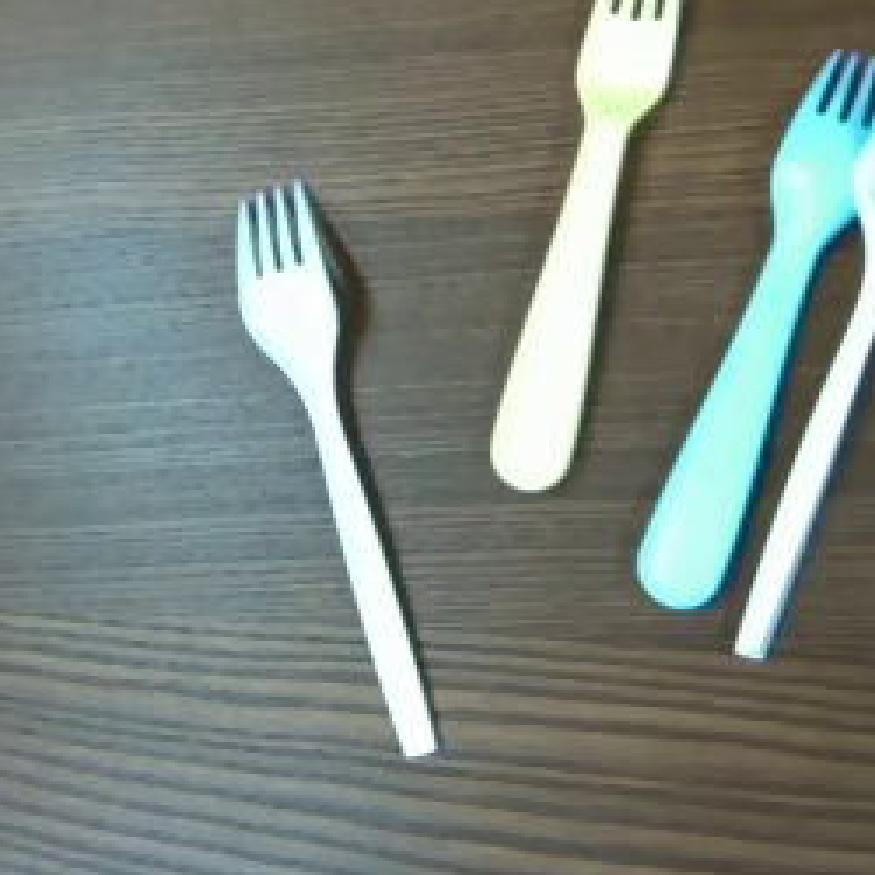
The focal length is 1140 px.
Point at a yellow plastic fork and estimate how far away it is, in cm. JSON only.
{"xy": [638, 1], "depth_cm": 32.9}
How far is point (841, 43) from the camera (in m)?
0.316
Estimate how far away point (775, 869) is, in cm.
28.5
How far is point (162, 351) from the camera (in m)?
0.350
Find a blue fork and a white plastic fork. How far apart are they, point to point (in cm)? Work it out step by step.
Blue fork: at (701, 512), depth ~ 29.9 cm
White plastic fork: at (288, 306), depth ~ 32.7 cm
Offset across the image ~ 12.3 cm
Depth offset = 32.7 - 29.9 = 2.8 cm
Total distance = sqrt(offset across the image**2 + depth offset**2) = sqrt(12.3**2 + 2.8**2) = 12.6 cm
